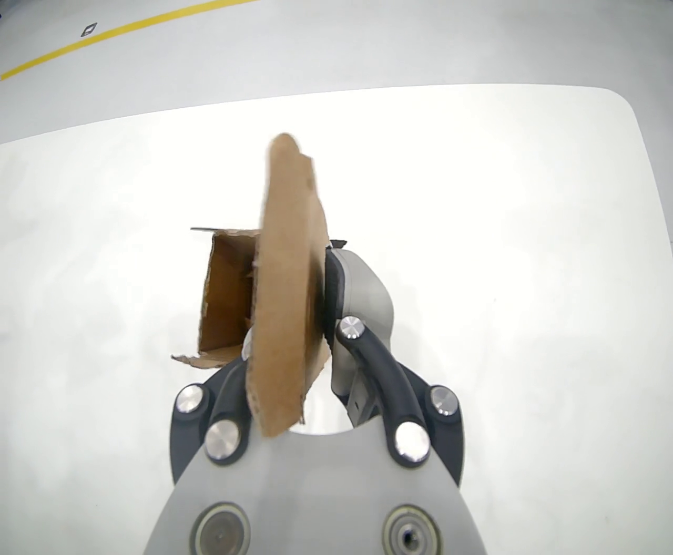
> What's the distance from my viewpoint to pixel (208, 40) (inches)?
49 inches from the camera.
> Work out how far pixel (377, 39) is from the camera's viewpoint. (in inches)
It's 42 inches away.
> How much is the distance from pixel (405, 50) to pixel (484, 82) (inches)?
It comes to 14 inches.
